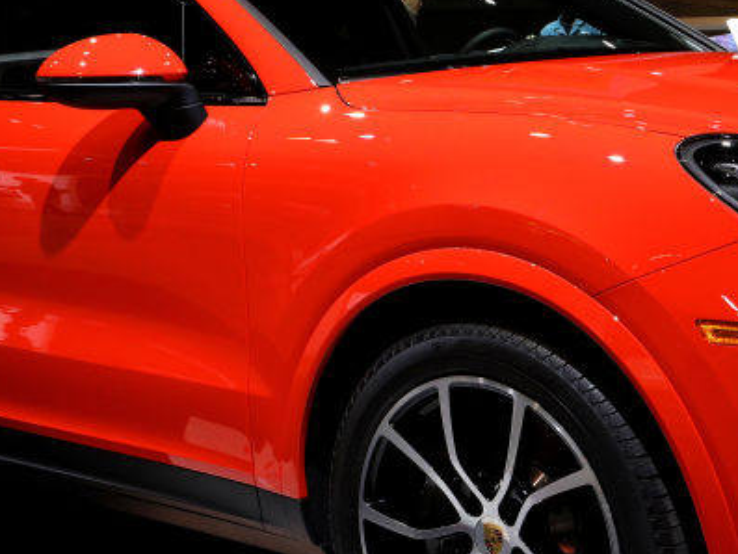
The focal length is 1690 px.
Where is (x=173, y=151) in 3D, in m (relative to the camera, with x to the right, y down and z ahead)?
(-0.33, -0.21, 2.94)

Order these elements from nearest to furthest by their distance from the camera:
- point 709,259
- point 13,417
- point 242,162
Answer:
point 709,259
point 242,162
point 13,417

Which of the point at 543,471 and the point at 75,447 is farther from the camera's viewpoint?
the point at 75,447

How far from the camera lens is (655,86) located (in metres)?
2.63

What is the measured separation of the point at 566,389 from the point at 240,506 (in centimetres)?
79

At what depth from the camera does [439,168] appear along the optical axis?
2.52m

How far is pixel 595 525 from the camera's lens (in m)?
2.44

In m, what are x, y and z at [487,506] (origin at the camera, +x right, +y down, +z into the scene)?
(0.18, 0.35, 2.52)

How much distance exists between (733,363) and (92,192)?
1347 millimetres

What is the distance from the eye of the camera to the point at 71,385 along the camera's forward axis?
3162 millimetres

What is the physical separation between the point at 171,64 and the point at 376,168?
0.43 meters

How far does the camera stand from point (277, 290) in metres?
2.74

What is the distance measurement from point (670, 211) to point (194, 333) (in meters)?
0.97

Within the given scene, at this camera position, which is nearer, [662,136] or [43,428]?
[662,136]

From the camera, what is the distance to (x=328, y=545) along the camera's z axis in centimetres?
283

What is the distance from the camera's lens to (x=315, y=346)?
268cm

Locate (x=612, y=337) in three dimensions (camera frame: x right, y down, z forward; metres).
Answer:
(0.33, 0.08, 2.28)

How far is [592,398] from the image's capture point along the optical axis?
2.31 metres

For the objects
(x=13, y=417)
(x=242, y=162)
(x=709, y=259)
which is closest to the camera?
(x=709, y=259)

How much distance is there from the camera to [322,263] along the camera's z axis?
8.75 ft

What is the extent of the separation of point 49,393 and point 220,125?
26.7 inches

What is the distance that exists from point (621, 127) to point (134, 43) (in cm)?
87

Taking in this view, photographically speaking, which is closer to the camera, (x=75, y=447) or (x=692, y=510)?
(x=692, y=510)
